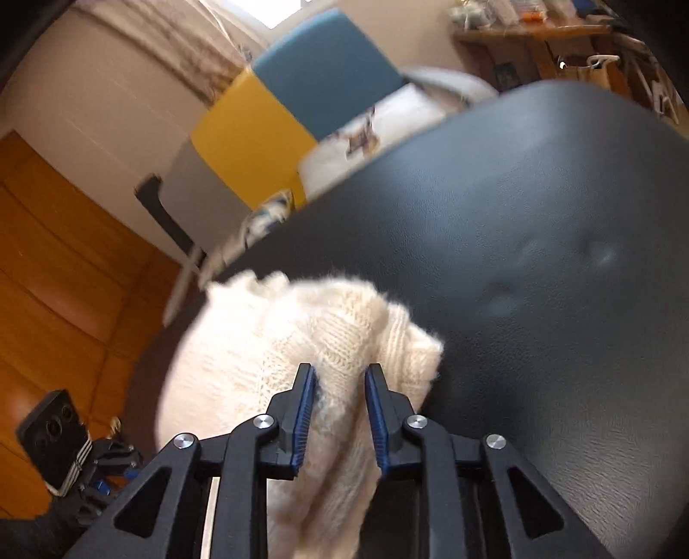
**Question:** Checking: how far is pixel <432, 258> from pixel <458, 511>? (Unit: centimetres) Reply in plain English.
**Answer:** Measured point to point, pixel <432, 258> and pixel <458, 511> are 18.0 centimetres apart.

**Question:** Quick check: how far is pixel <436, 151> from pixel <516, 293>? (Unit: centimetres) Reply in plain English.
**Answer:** Measured point to point, pixel <436, 151> and pixel <516, 293> are 21.9 centimetres apart.

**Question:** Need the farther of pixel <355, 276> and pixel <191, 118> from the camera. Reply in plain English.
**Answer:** In terms of distance to the camera, between pixel <355, 276> and pixel <191, 118> the larger belongs to pixel <191, 118>.

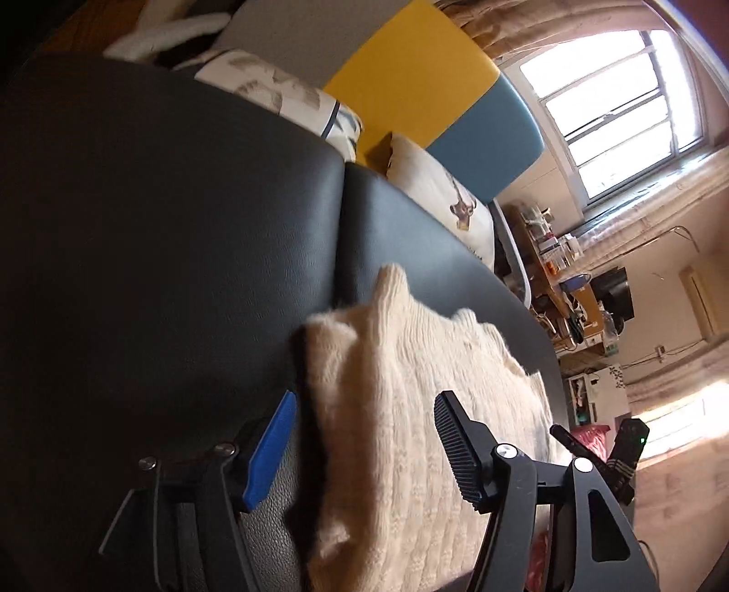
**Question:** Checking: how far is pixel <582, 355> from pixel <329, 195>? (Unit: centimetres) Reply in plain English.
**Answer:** Measured point to point, pixel <582, 355> and pixel <329, 195> are 315.6 centimetres apart.

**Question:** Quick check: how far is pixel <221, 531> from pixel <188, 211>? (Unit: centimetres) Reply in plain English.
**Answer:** Measured point to point, pixel <221, 531> and pixel <188, 211> are 20.5 centimetres apart.

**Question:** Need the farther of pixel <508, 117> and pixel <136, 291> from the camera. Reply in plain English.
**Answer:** In terms of distance to the camera, between pixel <508, 117> and pixel <136, 291> the larger belongs to pixel <508, 117>.

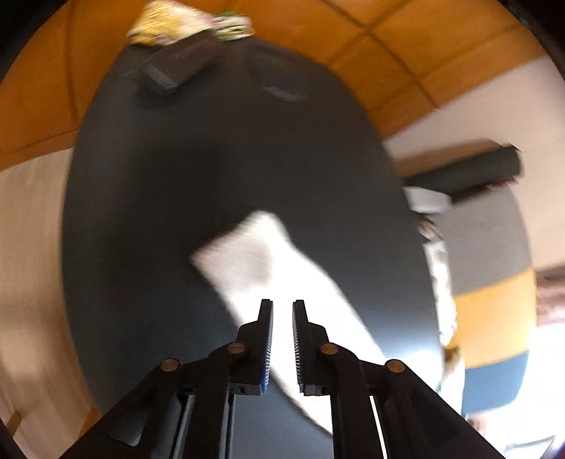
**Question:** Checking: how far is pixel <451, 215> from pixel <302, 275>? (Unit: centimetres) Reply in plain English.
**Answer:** Measured point to point, pixel <451, 215> and pixel <302, 275> are 85.1 centimetres apart.

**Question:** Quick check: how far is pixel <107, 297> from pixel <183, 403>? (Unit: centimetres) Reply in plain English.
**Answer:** Measured point to point, pixel <107, 297> and pixel <183, 403> are 11.3 centimetres apart.

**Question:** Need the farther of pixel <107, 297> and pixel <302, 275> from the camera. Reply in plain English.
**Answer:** In terms of distance to the camera, between pixel <107, 297> and pixel <302, 275> the larger belongs to pixel <302, 275>.

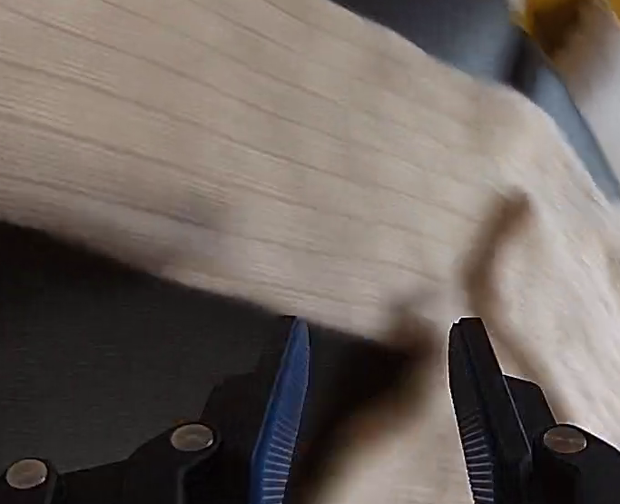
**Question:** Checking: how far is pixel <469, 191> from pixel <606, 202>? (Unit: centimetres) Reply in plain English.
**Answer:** Measured point to point, pixel <469, 191> and pixel <606, 202> are 17.2 centimetres apart.

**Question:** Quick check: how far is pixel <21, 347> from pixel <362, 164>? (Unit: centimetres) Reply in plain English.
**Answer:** Measured point to point, pixel <21, 347> and pixel <362, 164> are 15.3 centimetres apart.

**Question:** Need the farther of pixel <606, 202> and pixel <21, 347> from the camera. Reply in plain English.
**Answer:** In terms of distance to the camera, between pixel <606, 202> and pixel <21, 347> the larger belongs to pixel <606, 202>.

